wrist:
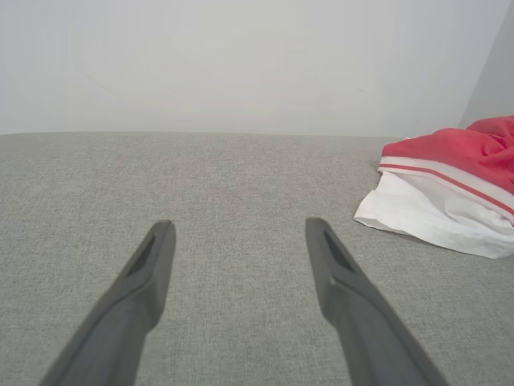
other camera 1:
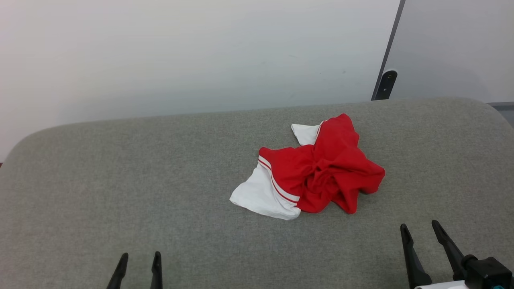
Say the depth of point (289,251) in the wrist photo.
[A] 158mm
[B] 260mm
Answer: [B]
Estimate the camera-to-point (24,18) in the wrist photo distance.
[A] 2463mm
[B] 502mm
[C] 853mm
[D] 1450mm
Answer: [B]
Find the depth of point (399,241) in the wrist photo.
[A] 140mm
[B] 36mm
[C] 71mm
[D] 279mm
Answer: [D]
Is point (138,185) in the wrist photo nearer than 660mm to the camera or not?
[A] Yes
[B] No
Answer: [A]
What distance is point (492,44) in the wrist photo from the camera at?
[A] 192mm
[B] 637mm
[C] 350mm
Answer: [B]
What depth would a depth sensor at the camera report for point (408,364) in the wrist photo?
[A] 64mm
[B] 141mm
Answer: [A]
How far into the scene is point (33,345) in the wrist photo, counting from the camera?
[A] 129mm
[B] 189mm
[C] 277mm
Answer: [B]
